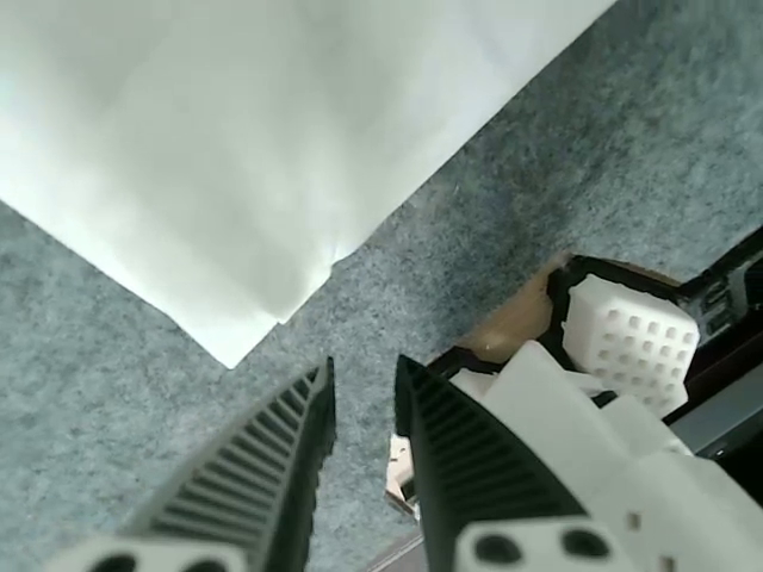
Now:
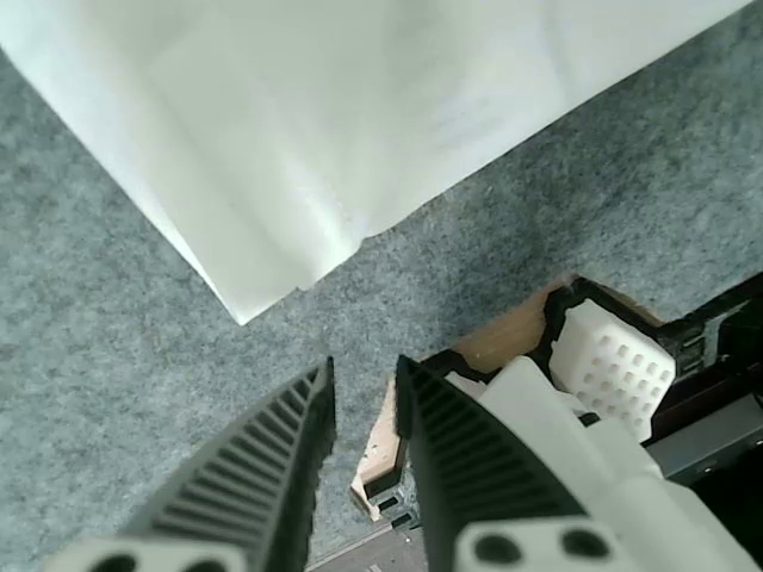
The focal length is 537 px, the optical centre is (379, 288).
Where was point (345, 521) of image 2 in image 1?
[387, 524]
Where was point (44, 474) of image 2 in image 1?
[90, 522]
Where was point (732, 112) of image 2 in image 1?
[706, 58]
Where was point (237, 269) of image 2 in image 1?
[223, 311]
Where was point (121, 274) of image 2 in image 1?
[115, 334]
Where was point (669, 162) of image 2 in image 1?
[646, 123]
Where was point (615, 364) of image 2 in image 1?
[630, 336]
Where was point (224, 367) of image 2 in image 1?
[234, 401]
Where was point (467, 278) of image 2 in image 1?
[454, 278]
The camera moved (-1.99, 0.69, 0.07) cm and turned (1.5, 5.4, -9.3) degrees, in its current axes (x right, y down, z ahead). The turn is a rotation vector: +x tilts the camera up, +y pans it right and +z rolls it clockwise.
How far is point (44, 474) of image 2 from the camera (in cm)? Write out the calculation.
In image 1: (90, 522)
Lens distortion: small
Corrected for the turn = (90, 522) rotated by (-1.5, -5.4, 9.3) degrees = (-21, 496)
Shift in x = -21 - 44 = -65 px
Pixels from centre = -21 - 379 = -400 px
Depth = (focal length * move right - pixels from centre * move ahead) / shift = (537 * (-1.99) - (-400) * 0.07) / (-65) = (-1068.63 - (-28)) / (-65) = -1040.63 / (-65) = 16.0 cm
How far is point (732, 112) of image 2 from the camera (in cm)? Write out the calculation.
In image 1: (706, 58)
Lens distortion: small
Corrected for the turn = (706, 58) rotated by (-1.5, -5.4, 9.3) degrees = (667, 134)
Shift in x = 667 - 732 = -65 px
Pixels from centre = 667 - 379 = 288 px
Depth = (focal length * move right - pixels from centre * move ahead) / shift = (537 * (-1.99) - 288 * 0.07) / (-65) = (-1068.63 - 20.16) / (-65) = -1088.79 / (-65) = 16.8 cm
